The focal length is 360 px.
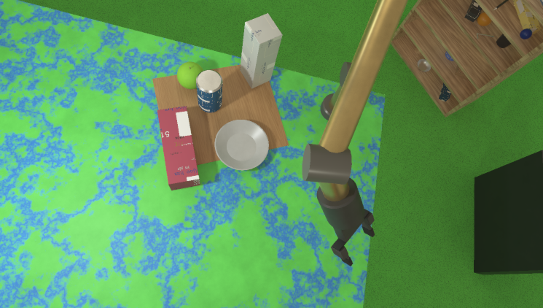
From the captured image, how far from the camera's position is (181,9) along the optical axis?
6.650 feet

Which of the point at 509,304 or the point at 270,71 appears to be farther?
the point at 509,304

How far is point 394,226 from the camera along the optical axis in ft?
5.85

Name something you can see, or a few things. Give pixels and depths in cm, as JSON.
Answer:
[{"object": "plate", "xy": [241, 144], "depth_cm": 99.0}, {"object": "box", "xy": [259, 49], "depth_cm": 88.3}, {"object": "can", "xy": [209, 90], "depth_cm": 90.0}]

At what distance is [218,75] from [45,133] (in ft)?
1.54

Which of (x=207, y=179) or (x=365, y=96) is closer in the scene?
(x=365, y=96)

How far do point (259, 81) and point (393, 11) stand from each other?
0.51 metres

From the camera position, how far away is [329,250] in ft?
3.06

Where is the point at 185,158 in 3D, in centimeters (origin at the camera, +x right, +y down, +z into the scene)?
(-21.2, 1.0, 89.6)

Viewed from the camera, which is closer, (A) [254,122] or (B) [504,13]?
(A) [254,122]

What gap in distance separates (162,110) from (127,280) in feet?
1.37

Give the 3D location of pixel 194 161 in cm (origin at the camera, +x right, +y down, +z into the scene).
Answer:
(-19.1, 1.9, 89.6)

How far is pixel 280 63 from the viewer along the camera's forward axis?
2002 mm

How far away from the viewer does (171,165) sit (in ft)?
2.90

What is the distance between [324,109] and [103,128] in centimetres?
60.2

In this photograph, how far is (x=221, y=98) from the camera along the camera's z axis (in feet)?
3.19

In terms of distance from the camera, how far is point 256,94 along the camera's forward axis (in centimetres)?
105.2

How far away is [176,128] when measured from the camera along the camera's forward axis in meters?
0.92
